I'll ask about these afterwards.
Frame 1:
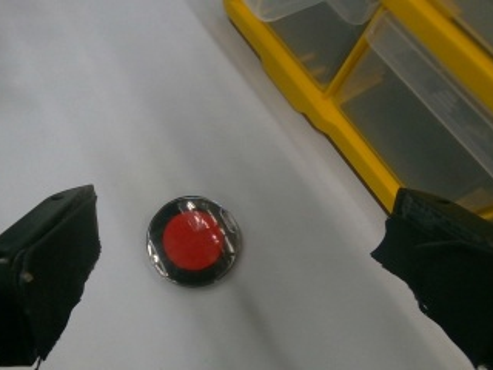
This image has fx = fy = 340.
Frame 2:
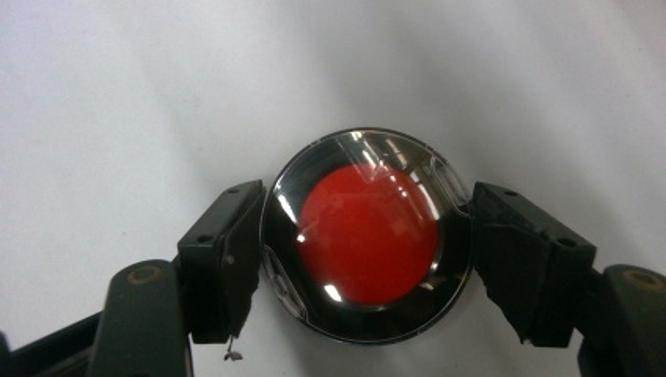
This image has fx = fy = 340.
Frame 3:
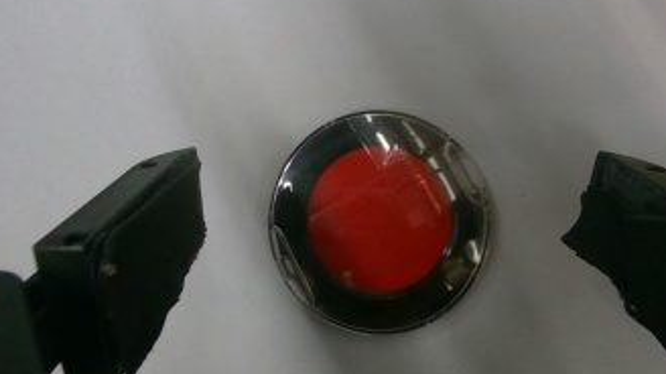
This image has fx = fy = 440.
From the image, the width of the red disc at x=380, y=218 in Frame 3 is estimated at 4.0 cm.
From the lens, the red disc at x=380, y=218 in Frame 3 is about 12.3 cm away.
